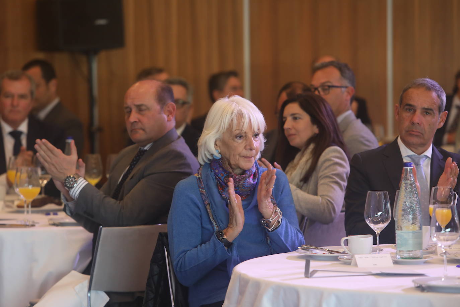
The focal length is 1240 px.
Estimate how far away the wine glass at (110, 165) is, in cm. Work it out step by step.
Opposite edges: (116, 153), (106, 177)
True span ≈ 18.7 cm
Apparent span = √((116 − 106)² + (177 − 153)²) = 26 px
Depth = focal length × true span / apparent span = 1240 × 18.7 / 26 = 891.8 cm
